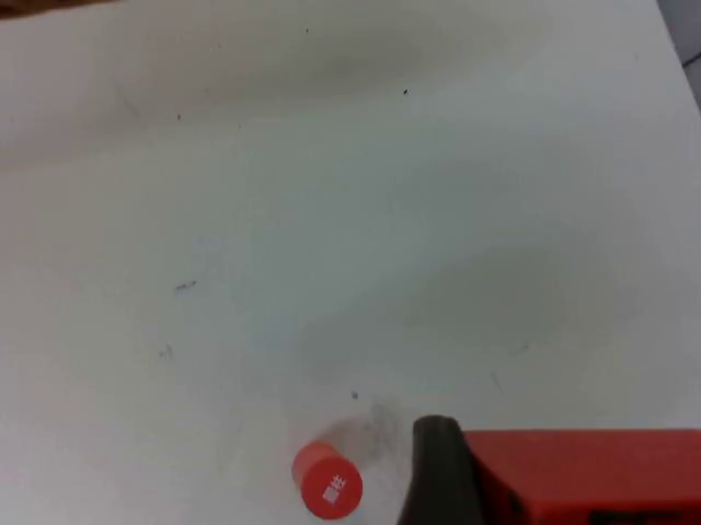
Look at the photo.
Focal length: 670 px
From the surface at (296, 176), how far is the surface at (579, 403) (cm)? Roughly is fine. 22 centimetres
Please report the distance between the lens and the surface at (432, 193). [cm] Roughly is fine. Approximately 41 centimetres.
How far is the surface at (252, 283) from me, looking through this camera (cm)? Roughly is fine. I'd say 37 centimetres.
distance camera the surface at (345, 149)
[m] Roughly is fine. Depth: 0.40 metres.
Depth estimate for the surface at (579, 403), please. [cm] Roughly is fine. 41 centimetres or so.
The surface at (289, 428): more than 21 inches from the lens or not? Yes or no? no
